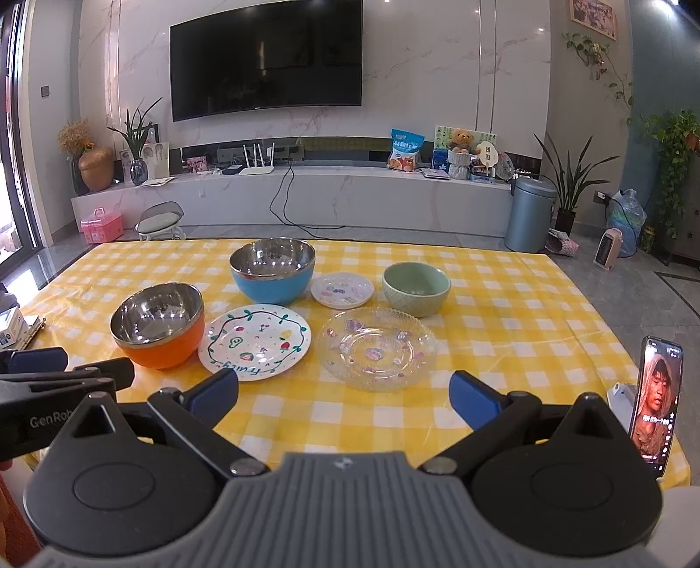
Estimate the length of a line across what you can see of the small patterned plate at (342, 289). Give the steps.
Actual size ≈ 9.8 cm
Edges: (310, 290), (374, 290)
Apparent size = 374 − 310 = 64 px
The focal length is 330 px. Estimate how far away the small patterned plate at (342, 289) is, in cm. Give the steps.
Depth = focal length × actual size / apparent size = 330 × 9.8 / 64 = 50.5 cm
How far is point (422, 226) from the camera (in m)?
1.731
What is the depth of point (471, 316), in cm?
45.4
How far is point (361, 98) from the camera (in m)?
1.518
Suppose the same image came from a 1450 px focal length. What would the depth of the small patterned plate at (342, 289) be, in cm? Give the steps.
Depth = focal length × actual size / apparent size = 1450 × 9.8 / 64 = 222.0 cm
